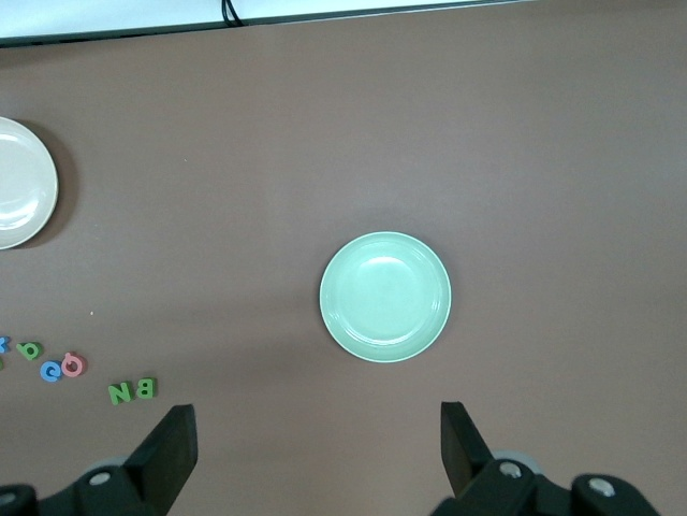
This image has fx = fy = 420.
From the image, the width of the mint plate at (385, 297) is estimated at 19.9 centimeters.
The distance between the camera and the mint plate at (385, 297) comes out to 64.4 centimeters.
Seen from the camera, the cream plate at (22, 182) lies at a depth of 62.7 centimeters.
